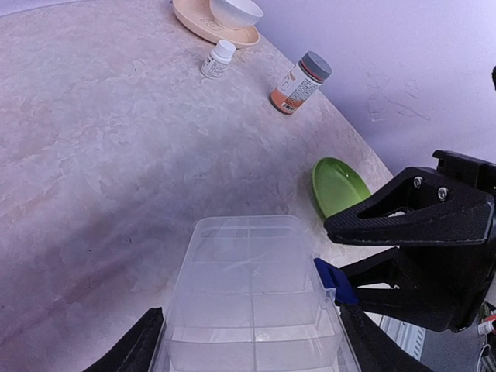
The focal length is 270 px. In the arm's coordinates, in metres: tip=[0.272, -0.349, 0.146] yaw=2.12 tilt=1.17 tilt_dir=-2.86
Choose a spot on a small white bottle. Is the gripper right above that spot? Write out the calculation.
Small white bottle: at (215, 63)
Where the gripper would land: (252, 321)
Offset right in the image: about 0.007 m (measured in the arm's xy plane; from this camera angle, the point appears left of the landing spot)
Offset up in the image: about 0.354 m
Image right, in the arm's axes = (cos(yaw), sin(yaw)) = (cos(2.12), sin(2.12)) = (-0.522, 0.853)
Image up, in the arm's axes = (-sin(yaw), cos(yaw)) = (-0.853, -0.522)
Move = offset right * image right + offset up * image up = 0.007 * (-0.522, 0.853) + 0.354 * (-0.853, -0.522) = (-0.306, -0.179) m
Goal = tip + move = (0.272, -0.349) + (-0.306, -0.179) = (-0.034, -0.528) m
Length of the move = sqrt((-0.306)^2 + (-0.179)^2) = 0.355 m
Lined up (within 0.02 m)? 0.355 >= 0.02, so no
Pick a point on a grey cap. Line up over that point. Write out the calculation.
Grey cap: at (314, 62)
Where the gripper would land: (252, 321)
Offset right in the image: about 0.134 m
Offset up in the image: about 0.360 m
Image right, in the arm's axes = (cos(yaw), sin(yaw)) = (cos(2.12), sin(2.12)) = (-0.522, 0.853)
Image up, in the arm's axes = (-sin(yaw), cos(yaw)) = (-0.853, -0.522)
Move = offset right * image right + offset up * image up = 0.134 * (-0.522, 0.853) + 0.360 * (-0.853, -0.522) = (-0.377, -0.074) m
Goal = tip + move = (0.272, -0.349) + (-0.377, -0.074) = (-0.105, -0.423) m
Length of the move = sqrt((-0.377)^2 + (-0.074)^2) = 0.384 m
Lined up already (within 0.02 m)? 0.384 >= 0.02, so no
